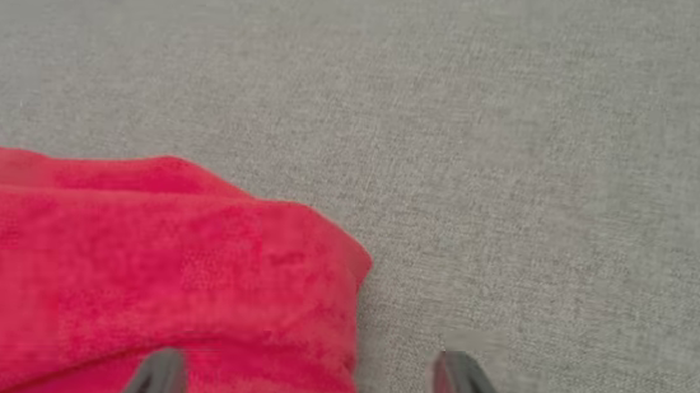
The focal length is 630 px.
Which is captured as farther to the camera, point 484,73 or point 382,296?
point 484,73

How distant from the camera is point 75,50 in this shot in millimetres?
326

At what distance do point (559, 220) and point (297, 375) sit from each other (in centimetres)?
10.7

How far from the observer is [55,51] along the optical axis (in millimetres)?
330

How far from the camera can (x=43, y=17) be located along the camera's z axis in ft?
1.186

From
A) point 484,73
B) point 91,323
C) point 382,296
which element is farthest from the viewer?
point 484,73

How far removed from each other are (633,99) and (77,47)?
0.870 feet

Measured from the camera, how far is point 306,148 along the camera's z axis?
24.9cm

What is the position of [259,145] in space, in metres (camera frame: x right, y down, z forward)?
(-0.037, -0.020, 0.254)

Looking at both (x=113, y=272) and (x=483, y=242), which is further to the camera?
(x=483, y=242)

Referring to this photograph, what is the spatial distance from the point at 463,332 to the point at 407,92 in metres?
0.112

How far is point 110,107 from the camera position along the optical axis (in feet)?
0.941

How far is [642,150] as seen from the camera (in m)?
0.229

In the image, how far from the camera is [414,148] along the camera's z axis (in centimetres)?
24.2

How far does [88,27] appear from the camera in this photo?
34.2 centimetres

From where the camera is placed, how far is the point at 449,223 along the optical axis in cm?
21.7

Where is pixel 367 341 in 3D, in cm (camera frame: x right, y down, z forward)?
(0.5, 4.5, 19.3)

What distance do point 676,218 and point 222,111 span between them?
177 millimetres

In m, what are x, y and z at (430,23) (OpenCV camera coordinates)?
(0.036, -0.078, 0.298)

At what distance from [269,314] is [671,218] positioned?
13.6 centimetres

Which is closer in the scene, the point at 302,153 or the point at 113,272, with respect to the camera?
the point at 113,272

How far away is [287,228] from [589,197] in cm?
11.1

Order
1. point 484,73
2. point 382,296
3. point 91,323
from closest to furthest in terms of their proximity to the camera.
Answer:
1. point 91,323
2. point 382,296
3. point 484,73
